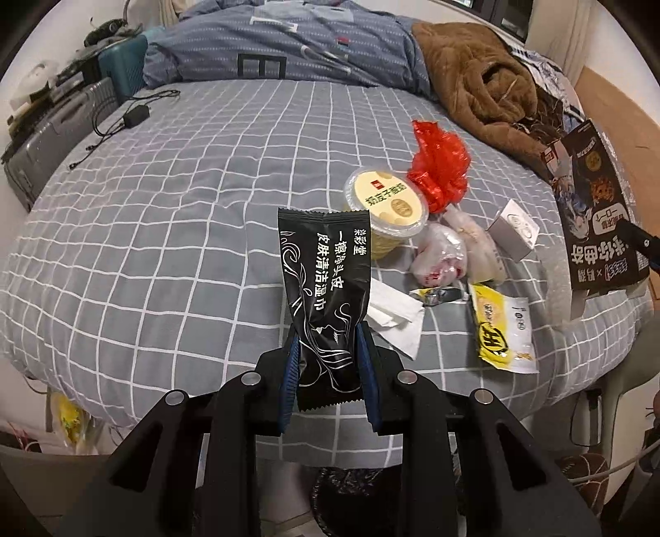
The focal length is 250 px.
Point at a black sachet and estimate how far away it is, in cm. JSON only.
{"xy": [324, 248], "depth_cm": 14.0}
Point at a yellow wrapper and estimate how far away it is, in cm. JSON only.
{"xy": [503, 317], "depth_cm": 22.6}
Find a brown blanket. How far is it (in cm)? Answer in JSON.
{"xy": [484, 88], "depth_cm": 49.0}
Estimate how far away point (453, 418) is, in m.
0.061
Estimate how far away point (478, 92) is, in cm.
50.2
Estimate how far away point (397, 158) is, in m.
0.387
